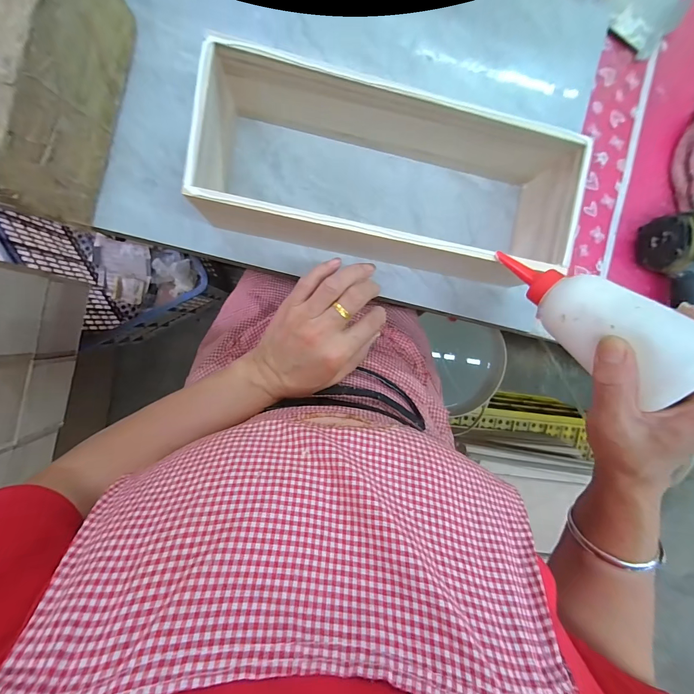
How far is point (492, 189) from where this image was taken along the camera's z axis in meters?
0.379

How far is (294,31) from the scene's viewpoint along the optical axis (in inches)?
13.41

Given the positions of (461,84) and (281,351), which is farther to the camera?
(461,84)

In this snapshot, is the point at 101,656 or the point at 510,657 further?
the point at 510,657

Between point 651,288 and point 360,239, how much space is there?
14.99 inches

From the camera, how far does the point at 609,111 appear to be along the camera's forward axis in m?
0.405

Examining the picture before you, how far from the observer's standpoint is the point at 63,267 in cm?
84.3

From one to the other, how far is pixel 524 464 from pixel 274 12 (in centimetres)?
71.9

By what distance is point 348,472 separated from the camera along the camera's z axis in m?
0.183

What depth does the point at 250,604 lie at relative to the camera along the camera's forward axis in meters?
0.142

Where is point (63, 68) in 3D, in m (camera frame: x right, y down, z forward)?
(-0.221, -0.217, 0.253)

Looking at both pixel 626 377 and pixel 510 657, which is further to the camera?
pixel 626 377

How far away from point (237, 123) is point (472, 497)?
15.81 inches

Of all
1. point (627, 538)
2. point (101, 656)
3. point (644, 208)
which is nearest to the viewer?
point (101, 656)

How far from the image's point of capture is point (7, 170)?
0.234 m

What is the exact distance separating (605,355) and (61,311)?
0.671 metres

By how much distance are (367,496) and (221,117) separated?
13.19 inches

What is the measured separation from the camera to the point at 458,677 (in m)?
0.135

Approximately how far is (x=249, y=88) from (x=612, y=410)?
0.398m

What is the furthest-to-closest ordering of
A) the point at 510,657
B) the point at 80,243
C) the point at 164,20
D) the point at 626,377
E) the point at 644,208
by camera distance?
the point at 80,243 → the point at 644,208 → the point at 164,20 → the point at 626,377 → the point at 510,657

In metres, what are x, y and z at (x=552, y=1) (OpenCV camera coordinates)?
(0.232, -0.390, 0.366)

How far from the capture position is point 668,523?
1328 millimetres

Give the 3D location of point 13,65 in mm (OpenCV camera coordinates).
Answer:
(-232, -196, 226)
